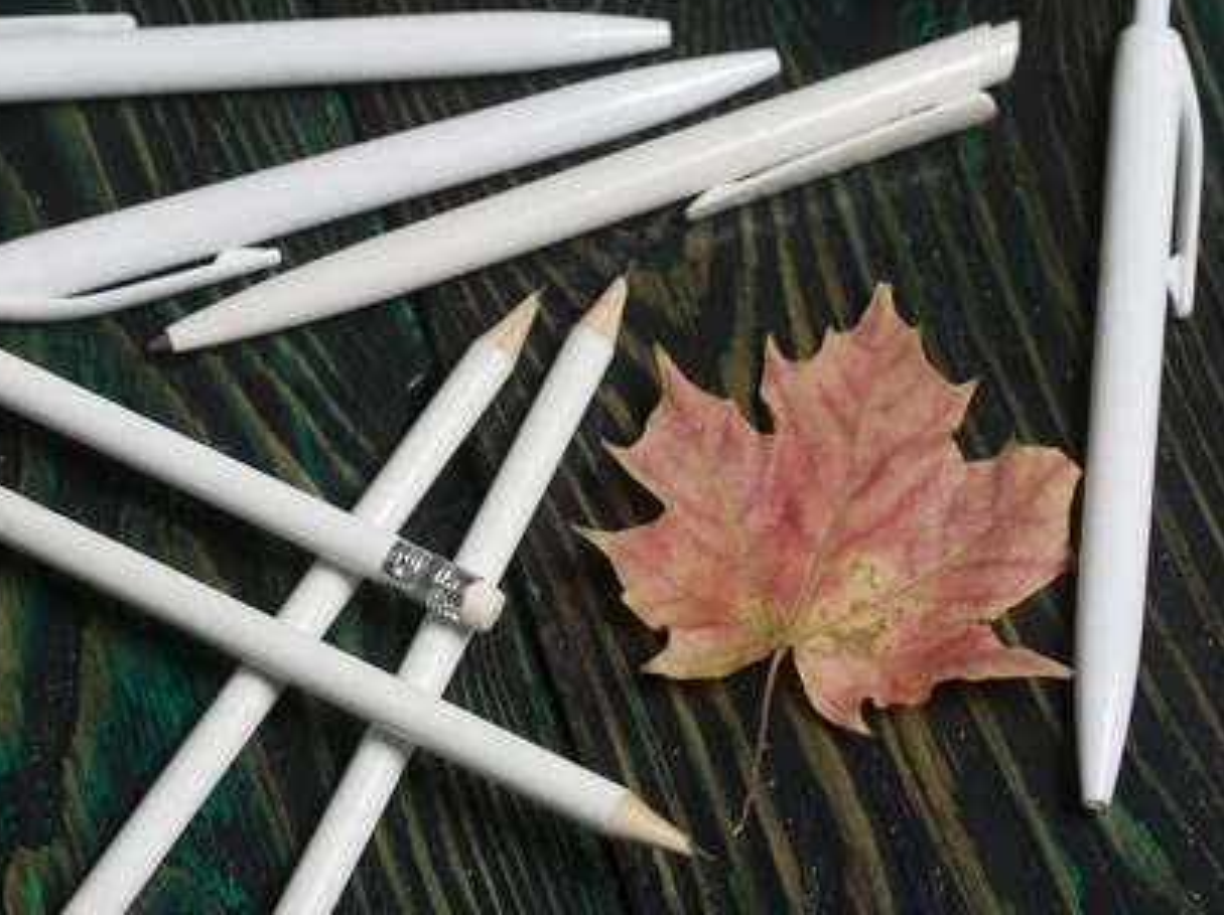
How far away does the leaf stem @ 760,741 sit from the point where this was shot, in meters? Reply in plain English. The distance between the lens and the leaf stem @ 760,741 is 0.494 m.
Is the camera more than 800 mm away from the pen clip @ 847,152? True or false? false
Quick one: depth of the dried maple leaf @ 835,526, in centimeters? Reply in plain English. Seen from the camera, the dried maple leaf @ 835,526 lies at a depth of 50.2 cm.
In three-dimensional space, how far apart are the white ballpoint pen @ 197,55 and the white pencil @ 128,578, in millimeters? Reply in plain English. The white ballpoint pen @ 197,55 and the white pencil @ 128,578 sit about 96 mm from each other.
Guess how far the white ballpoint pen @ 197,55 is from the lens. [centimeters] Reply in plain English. The depth of the white ballpoint pen @ 197,55 is 54.0 cm.
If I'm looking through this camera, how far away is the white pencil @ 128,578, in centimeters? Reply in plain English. Seen from the camera, the white pencil @ 128,578 lies at a depth of 48.8 cm.
